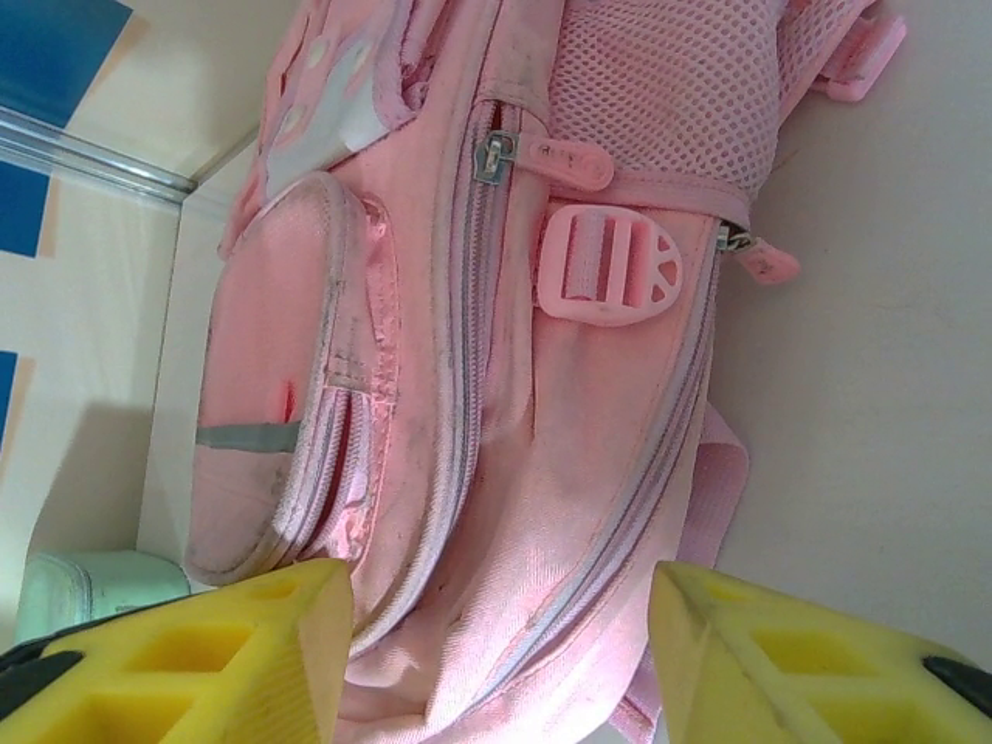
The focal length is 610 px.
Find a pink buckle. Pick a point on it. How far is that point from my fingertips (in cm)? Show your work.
Where the fingertips would meet: pixel (501, 590), depth: about 9.4 cm
Pink buckle: pixel (611, 262), depth: about 16.8 cm
Forward = object depth - fingertip depth = 16.8 - 9.4 = 7.4 cm
Right of the fingertips: about 3.2 cm
Down from the fingertips: about -6.4 cm
Distance = sqrt(forward^2 + right^2 + down^2) = sqrt(7.4^2 + 3.2^2 + (-6.4)^2) = 10.3 cm
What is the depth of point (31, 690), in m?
0.059
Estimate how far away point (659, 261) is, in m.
0.168
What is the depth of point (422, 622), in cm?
18.7
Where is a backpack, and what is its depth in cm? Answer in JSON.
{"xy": [493, 202], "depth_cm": 17.5}
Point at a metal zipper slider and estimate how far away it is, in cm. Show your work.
Position in the image: (580, 166)
Edge pixels: (476, 155), (613, 166)
Size in the image = sqrt((613 - 476)^2 + (166 - 155)^2) = 137 px
Actual size: about 4.0 cm
Depth = focal length * actual size / size in the image = 610 * 4.0 / 137 = 17.8 cm
